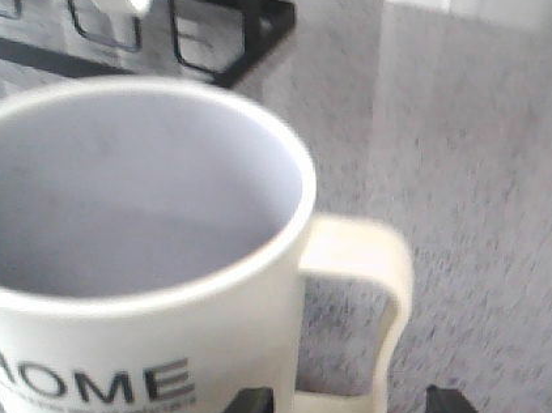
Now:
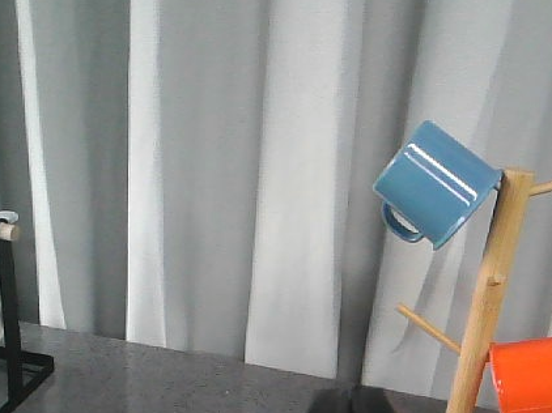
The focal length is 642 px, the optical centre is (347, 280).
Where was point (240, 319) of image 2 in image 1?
out of view
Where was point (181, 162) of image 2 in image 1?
out of view
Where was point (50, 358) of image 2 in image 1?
[291, 7]
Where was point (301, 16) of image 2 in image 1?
out of view
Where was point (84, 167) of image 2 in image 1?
out of view
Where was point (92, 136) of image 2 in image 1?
out of view
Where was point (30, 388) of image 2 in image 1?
[269, 41]
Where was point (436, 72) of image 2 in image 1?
out of view
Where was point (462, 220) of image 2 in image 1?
out of view
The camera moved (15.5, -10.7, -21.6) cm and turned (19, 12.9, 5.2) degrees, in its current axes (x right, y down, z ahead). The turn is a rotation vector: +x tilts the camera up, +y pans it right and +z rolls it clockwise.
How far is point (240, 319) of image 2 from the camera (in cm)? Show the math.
In image 1: out of view, so can't triangulate
Estimated depth ~ 73.9 cm
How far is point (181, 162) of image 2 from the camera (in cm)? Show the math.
In image 1: out of view, so can't triangulate
Estimated depth ~ 63.6 cm
